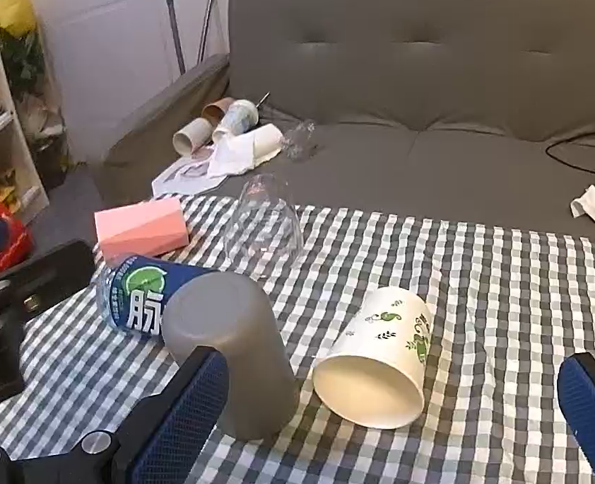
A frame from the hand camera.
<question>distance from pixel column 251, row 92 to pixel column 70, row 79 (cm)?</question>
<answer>roughly 112.2cm</answer>
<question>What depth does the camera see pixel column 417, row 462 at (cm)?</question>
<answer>roughly 24.7cm</answer>
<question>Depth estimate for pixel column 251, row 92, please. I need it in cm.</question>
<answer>roughly 125.2cm</answer>
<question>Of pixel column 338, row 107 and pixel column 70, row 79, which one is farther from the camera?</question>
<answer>pixel column 70, row 79</answer>
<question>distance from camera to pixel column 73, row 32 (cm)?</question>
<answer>roughly 158.4cm</answer>
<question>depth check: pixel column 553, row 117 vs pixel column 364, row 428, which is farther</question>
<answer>pixel column 553, row 117</answer>
